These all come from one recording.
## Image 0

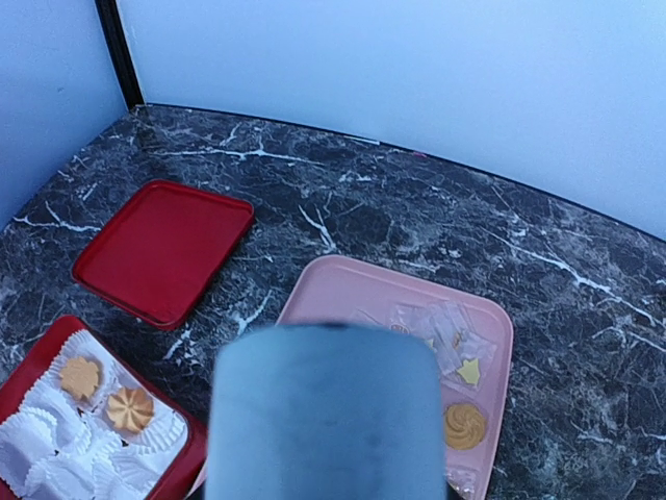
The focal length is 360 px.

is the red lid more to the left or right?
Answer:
left
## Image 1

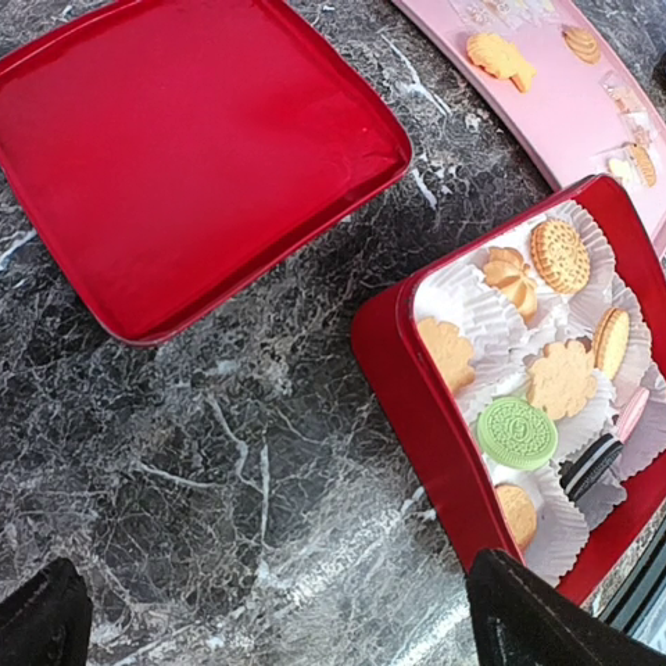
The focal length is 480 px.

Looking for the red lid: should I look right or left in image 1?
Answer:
left
